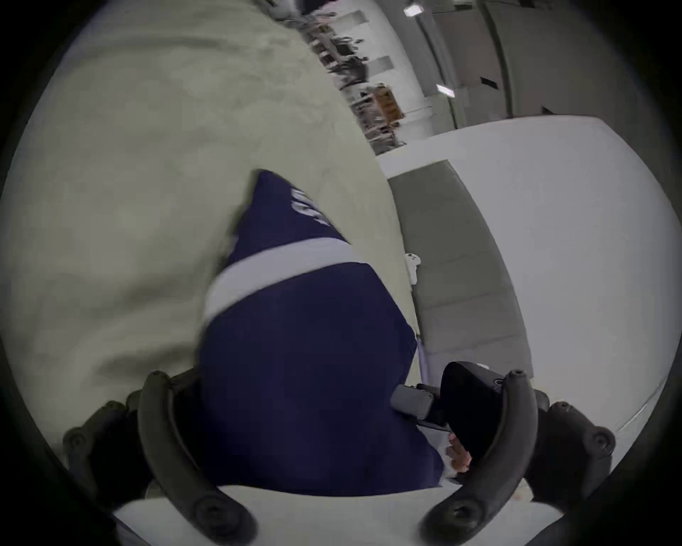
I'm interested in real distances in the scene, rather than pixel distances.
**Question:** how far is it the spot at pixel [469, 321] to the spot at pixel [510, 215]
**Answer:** 20.8 in

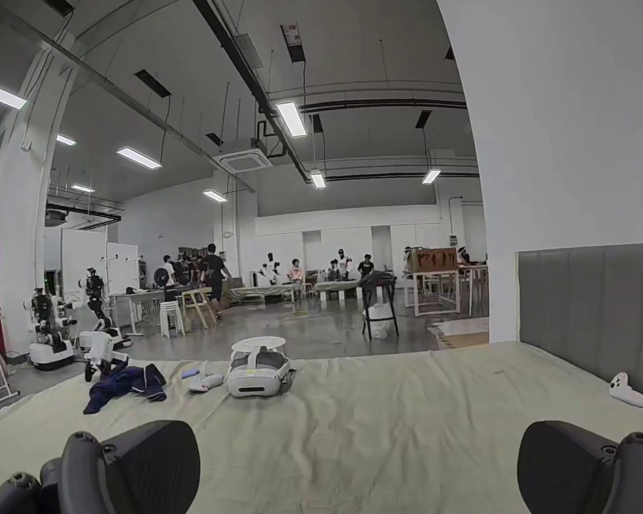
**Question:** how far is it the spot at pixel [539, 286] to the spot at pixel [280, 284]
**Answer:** 271.8 in

